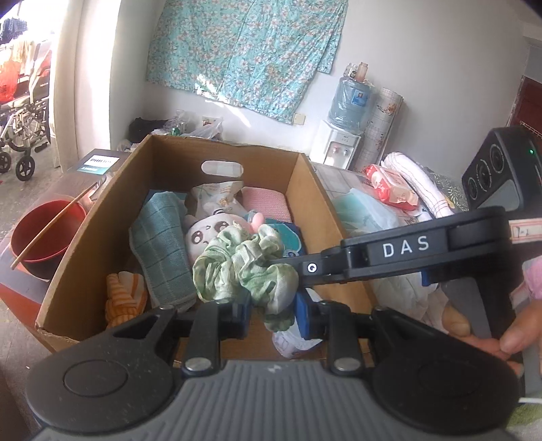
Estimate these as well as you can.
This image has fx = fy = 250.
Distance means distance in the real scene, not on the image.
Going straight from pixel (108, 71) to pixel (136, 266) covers 142.0 centimeters.
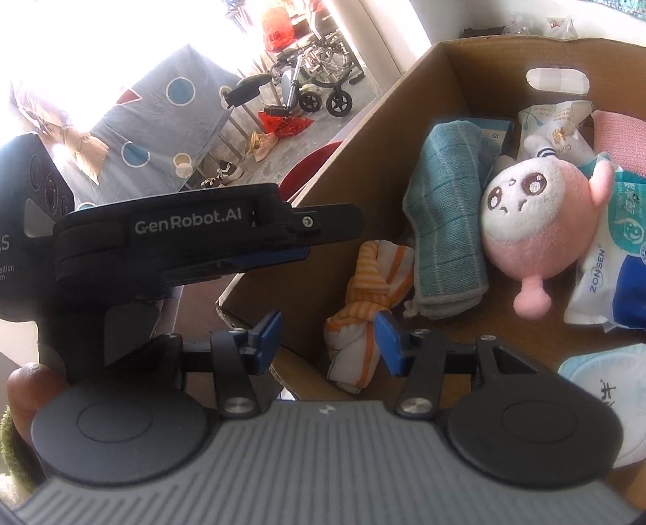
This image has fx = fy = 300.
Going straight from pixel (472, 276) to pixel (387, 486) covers 19.8 centimeters.
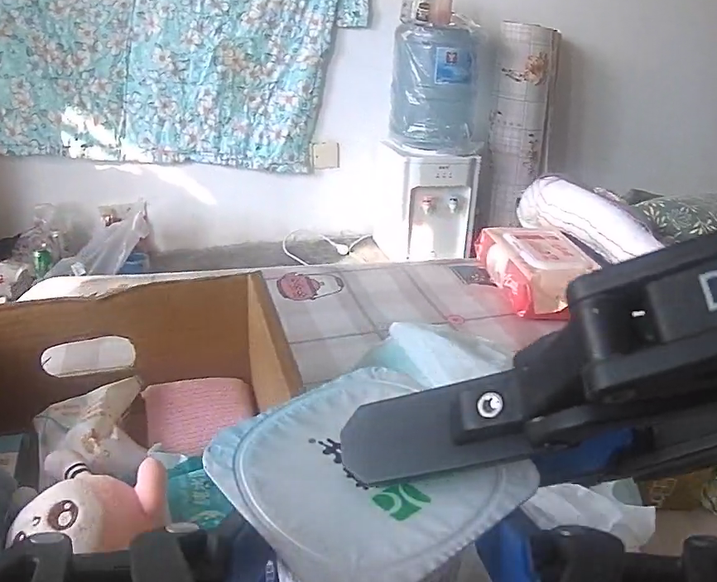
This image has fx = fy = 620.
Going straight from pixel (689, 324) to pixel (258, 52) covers 195.8 centimeters.
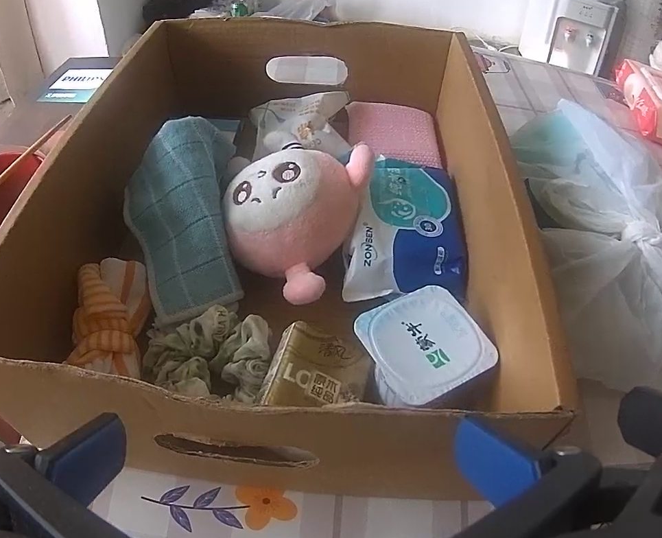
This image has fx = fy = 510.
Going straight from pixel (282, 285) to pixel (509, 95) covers 44.0 centimeters.
